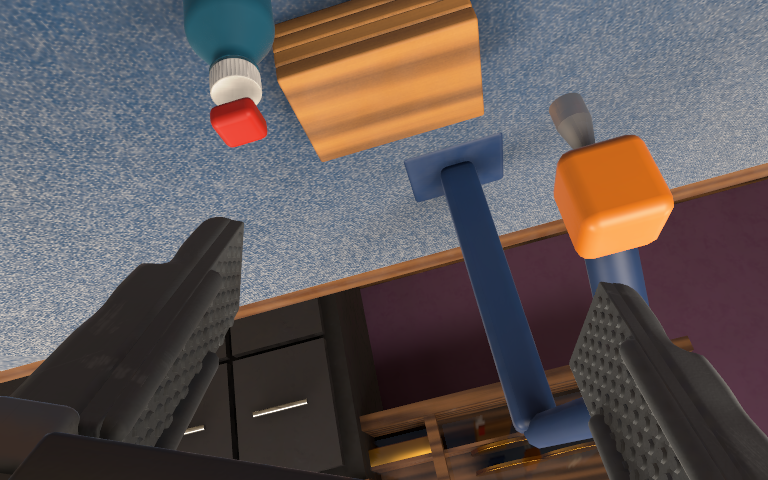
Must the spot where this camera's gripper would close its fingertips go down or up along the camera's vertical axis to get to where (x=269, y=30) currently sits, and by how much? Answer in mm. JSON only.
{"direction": "up", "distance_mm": 156}

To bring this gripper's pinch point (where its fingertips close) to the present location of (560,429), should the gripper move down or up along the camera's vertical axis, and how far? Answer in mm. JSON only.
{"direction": "down", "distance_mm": 162}

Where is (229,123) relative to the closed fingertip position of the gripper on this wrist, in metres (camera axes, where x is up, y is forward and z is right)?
(0.084, 0.175, -0.100)

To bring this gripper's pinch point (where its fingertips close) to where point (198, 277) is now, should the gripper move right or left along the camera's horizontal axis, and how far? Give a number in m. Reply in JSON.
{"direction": "left", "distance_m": 0.047}

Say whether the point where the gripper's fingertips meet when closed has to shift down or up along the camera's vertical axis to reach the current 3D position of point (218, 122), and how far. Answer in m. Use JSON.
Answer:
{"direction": "up", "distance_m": 0.085}

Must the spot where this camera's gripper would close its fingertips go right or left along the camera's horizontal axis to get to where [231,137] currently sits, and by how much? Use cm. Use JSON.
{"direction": "left", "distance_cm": 10.1}

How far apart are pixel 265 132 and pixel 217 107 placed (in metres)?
0.031

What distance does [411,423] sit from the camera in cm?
204.1

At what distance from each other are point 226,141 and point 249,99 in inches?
1.21

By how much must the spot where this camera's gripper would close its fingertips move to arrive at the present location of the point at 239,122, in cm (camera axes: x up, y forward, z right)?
(8.5, 17.5, -9.4)

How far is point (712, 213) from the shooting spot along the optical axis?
2.629m

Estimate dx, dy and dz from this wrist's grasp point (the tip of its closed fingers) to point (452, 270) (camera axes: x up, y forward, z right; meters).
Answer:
(-0.138, 2.621, 0.335)

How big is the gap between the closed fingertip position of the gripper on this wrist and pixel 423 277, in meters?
2.650

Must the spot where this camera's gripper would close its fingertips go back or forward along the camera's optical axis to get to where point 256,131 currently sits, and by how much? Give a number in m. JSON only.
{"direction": "forward", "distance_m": 0.185}

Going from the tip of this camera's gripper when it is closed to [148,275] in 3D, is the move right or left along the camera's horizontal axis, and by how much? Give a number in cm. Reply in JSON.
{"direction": "left", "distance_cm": 5.6}

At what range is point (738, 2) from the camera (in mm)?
609

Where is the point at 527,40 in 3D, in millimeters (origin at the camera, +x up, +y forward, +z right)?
(215, 596, 154)

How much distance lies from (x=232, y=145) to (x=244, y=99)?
3.1 centimetres

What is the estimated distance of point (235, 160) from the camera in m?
0.675

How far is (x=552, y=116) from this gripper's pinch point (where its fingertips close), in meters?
0.280
